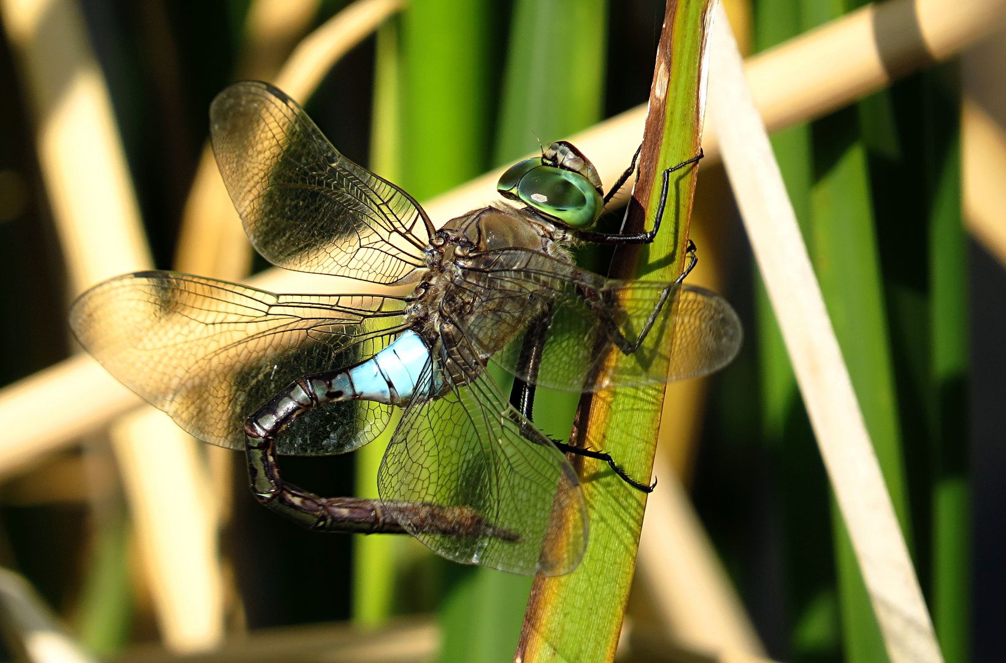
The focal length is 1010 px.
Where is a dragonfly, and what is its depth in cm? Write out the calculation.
Position in the image: (402, 338)
Endpoints: (86, 293), (724, 363)
Apparent size = sqrt((724 - 86)^2 + (363 - 293)^2) = 642 px
Physical size: about 6.7 cm
Distance = focal length * physical size / apparent size = 1010 * 6.7 / 642 = 10.5 cm
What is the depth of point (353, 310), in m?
0.111
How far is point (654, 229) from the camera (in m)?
0.083
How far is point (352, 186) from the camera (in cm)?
11.2
